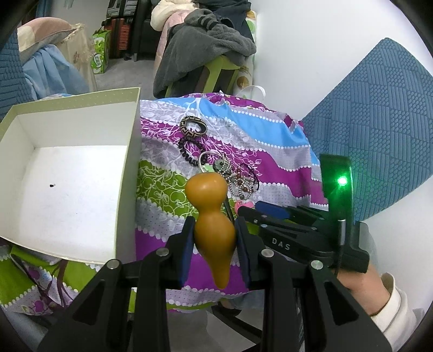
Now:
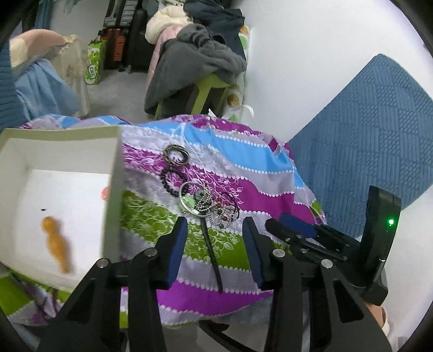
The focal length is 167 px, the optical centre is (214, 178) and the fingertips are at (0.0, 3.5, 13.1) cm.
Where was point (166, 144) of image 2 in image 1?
[183, 116]
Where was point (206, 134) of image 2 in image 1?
[222, 109]
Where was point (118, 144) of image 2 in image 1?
[136, 109]
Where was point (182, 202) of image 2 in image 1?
[202, 170]
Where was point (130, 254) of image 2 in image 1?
[146, 227]
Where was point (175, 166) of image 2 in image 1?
[192, 136]
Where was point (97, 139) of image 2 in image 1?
[115, 104]
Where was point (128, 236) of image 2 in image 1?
[144, 206]
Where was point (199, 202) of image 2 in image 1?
[218, 171]
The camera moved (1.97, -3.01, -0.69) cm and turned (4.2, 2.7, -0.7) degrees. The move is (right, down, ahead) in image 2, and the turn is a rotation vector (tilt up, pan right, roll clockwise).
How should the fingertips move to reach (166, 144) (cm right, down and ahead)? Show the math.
Same point in image 1: (183, 116)
Lens distortion: too large to triangulate
Depth ≈ 30.4 cm
Right of the camera ≈ -9.0 cm
Down from the camera ≈ -6.4 cm
From the fingertips = (right, down, depth) - fingertips = (-9.0, -6.4, 30.4) - (0.0, 3.5, 13.1) = (-9.0, -9.9, 17.3) cm
Would the fingertips close on that exact spot? no
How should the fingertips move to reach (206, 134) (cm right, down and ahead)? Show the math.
Same point in image 1: (222, 109)
Lens distortion: too large to triangulate
Depth ≈ 35.0 cm
Right of the camera = (x - centre x) × depth / focal length = (206 - 214) × 35.0 / 167 = -1.7 cm
Down from the camera = (y - centre y) × depth / focal length = (134 - 178) × 35.0 / 167 = -9.2 cm
From the fingertips = (right, down, depth) - fingertips = (-1.7, -9.2, 35.0) - (0.0, 3.5, 13.1) = (-1.7, -12.7, 21.9) cm
Would the fingertips close on that exact spot? no
